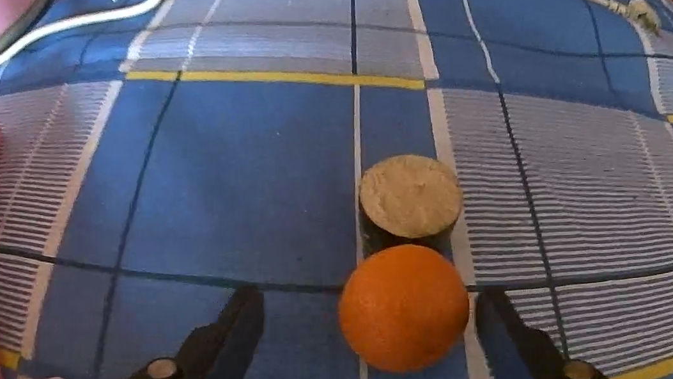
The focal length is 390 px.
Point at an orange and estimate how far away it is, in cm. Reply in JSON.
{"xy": [404, 306], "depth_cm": 10.2}
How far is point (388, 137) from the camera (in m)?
0.18
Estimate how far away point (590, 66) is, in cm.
23.1
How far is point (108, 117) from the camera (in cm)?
17.0
